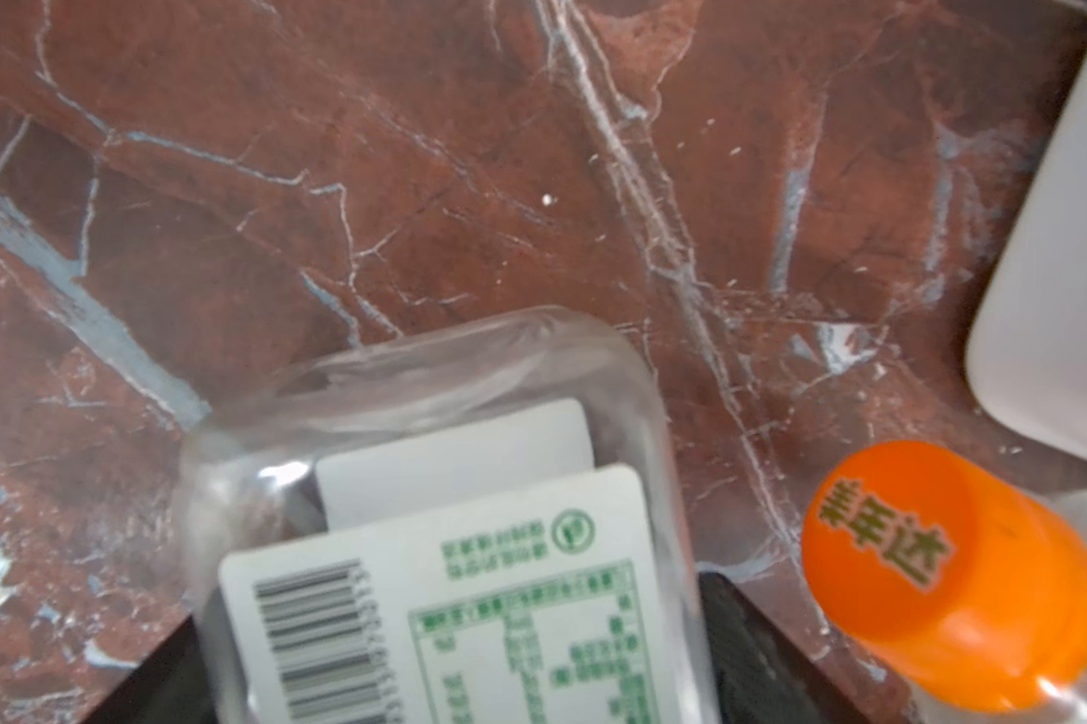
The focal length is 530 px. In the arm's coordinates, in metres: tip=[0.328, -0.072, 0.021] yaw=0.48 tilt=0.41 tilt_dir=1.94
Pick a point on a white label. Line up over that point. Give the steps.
White label: at (456, 621)
Going straight down, the gripper lands at: (469, 613)
Offset right in the image ≈ -0.003 m
Offset up in the image ≈ 0.016 m
Image right, in the arm's axes = (cos(yaw), sin(yaw)) = (cos(0.48), sin(0.48)) = (0.887, 0.462)
Image up, in the arm's axes = (-sin(yaw), cos(yaw)) = (-0.462, 0.887)
Move = offset right × image right + offset up × image up = -0.003 × (0.887, 0.462) + 0.016 × (-0.462, 0.887) = (-0.010, 0.013) m
Target = tip + move = (0.328, -0.072) + (-0.010, 0.013) = (0.318, -0.059) m
Distance to move = √((-0.010)² + 0.013²) = 0.016 m
Lined up before moving (within 0.02 m)? 0.016 < 0.02, so yes
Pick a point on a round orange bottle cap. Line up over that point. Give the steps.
Round orange bottle cap: at (934, 571)
Going straight down, the gripper lands at: (469, 613)
Offset right in the image ≈ 0.061 m
Offset up in the image ≈ 0.019 m
Image right, in the arm's axes = (cos(yaw), sin(yaw)) = (cos(0.48), sin(0.48)) = (0.887, 0.462)
Image up, in the arm's axes = (-sin(yaw), cos(yaw)) = (-0.462, 0.887)
Move = offset right × image right + offset up × image up = 0.061 × (0.887, 0.462) + 0.019 × (-0.462, 0.887) = (0.045, 0.045) m
Target = tip + move = (0.328, -0.072) + (0.045, 0.045) = (0.373, -0.027) m
Distance to move = √(0.045² + 0.045²) = 0.064 m
Lined up before moving (within 0.02 m)? 0.064 ≥ 0.02, so no
